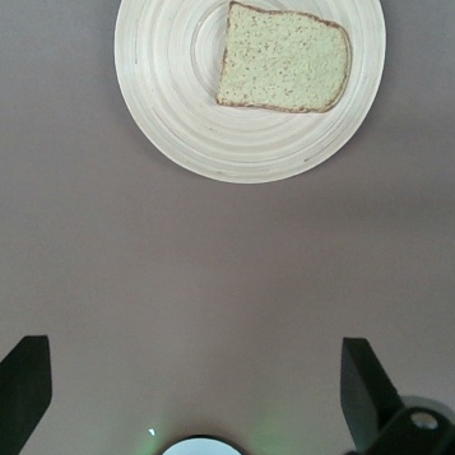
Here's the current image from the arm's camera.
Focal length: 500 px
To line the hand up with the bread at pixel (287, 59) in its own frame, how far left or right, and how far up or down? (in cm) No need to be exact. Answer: Right 8 centimetres / up 16 centimetres.
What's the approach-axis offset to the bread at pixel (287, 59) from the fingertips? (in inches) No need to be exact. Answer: ~16 inches.
